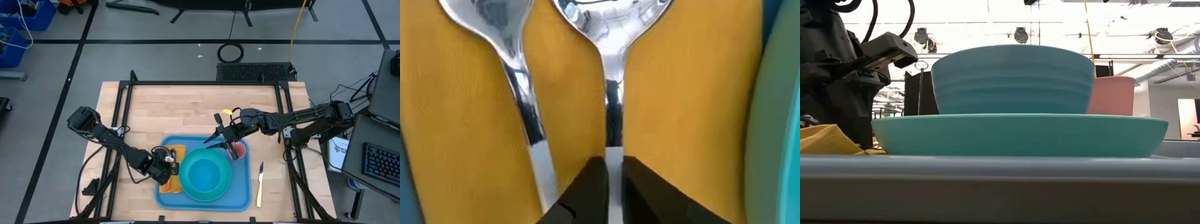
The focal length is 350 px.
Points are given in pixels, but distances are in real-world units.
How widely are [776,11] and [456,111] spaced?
0.344ft

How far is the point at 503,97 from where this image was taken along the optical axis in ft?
0.297

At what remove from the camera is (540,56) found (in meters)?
0.091

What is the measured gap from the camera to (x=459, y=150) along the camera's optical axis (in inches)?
3.52

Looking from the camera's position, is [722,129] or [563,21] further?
[722,129]

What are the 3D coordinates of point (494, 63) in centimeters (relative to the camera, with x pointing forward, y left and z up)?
(8.8, 2.7, 1.2)

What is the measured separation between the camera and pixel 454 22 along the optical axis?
0.268 ft

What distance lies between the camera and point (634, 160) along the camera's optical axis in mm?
104

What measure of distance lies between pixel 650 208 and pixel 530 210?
42mm

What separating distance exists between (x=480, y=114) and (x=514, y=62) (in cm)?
1.6

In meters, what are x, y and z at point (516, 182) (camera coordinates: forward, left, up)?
(0.098, 0.024, -0.020)

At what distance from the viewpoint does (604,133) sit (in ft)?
0.339

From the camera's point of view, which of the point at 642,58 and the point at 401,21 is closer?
the point at 401,21

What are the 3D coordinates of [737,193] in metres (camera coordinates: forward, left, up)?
(0.132, -0.050, -0.030)

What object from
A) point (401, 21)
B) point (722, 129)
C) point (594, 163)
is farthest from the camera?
point (722, 129)

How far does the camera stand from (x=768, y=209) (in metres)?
0.117

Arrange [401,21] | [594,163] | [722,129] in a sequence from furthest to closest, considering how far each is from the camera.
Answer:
[722,129] > [594,163] > [401,21]

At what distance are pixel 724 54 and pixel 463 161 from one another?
84mm

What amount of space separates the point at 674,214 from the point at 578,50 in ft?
0.158

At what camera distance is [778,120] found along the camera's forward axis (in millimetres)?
110

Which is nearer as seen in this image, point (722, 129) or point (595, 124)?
point (595, 124)

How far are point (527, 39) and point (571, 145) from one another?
0.105ft

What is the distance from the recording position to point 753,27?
0.378 ft
